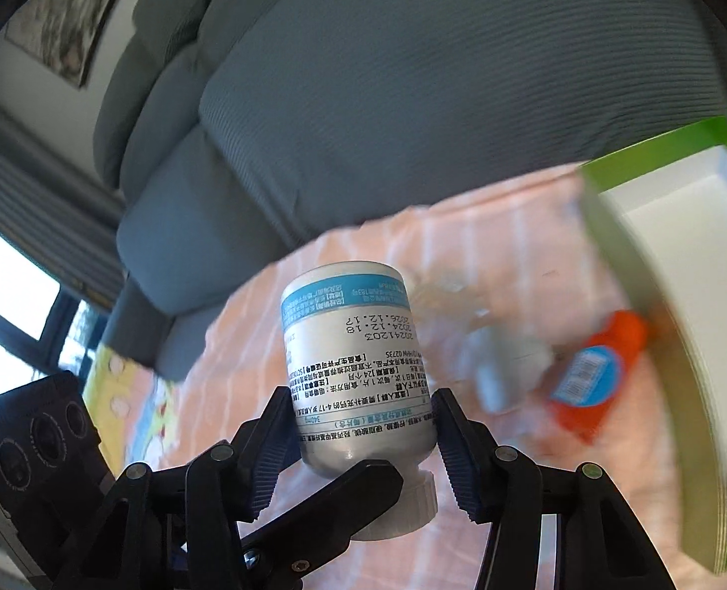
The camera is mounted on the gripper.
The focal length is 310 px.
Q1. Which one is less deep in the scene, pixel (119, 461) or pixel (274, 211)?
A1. Pixel (274, 211)

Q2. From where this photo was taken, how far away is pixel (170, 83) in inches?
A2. 16.8 inches

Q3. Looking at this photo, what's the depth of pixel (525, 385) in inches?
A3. 7.8 inches

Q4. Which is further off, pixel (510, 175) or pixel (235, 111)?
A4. Pixel (235, 111)

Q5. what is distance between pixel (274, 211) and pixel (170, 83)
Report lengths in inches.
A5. 16.1 inches

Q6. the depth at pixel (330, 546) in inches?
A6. 2.7 inches

